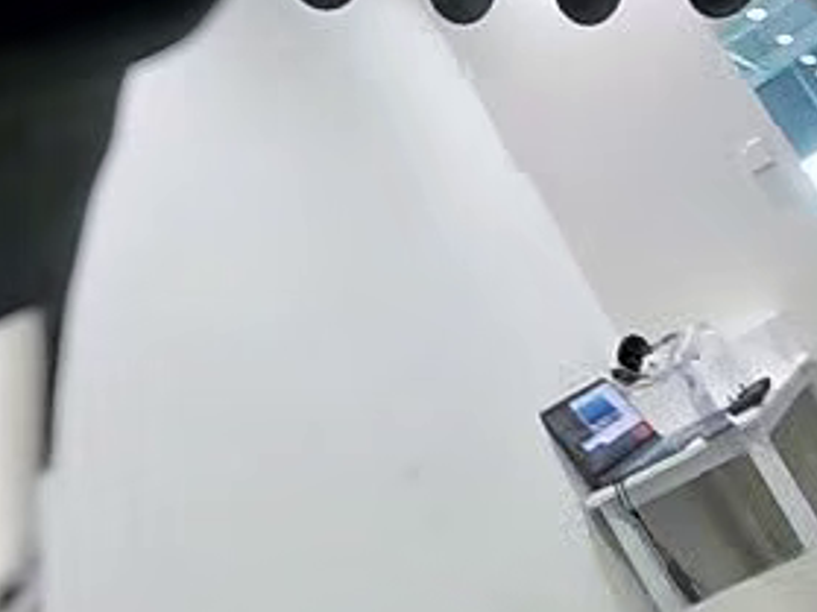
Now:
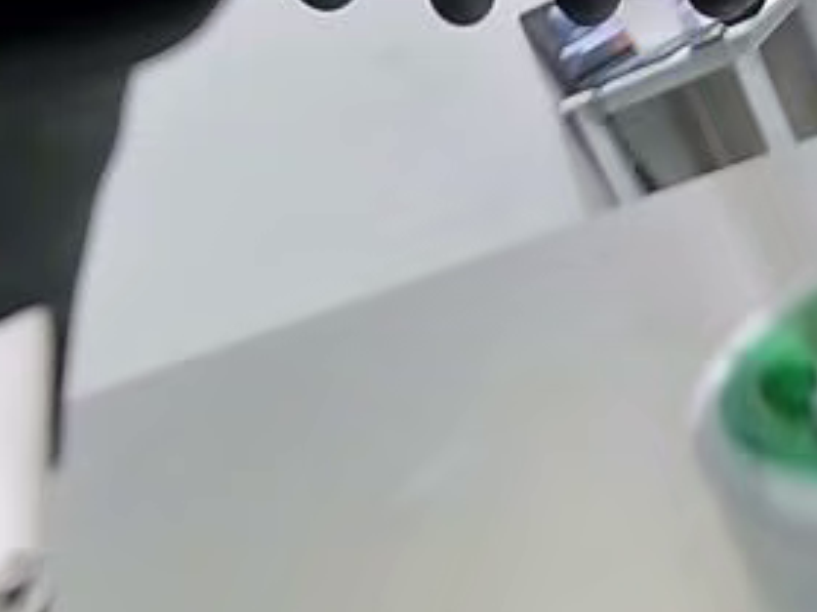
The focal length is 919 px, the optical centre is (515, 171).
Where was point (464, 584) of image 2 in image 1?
out of view
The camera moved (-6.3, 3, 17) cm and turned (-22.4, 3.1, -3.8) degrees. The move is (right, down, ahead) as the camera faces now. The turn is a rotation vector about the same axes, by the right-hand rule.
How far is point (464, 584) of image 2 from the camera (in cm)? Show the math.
Same point in image 1: out of view, so can't triangulate
Depth by eye ≈ 27.1 cm
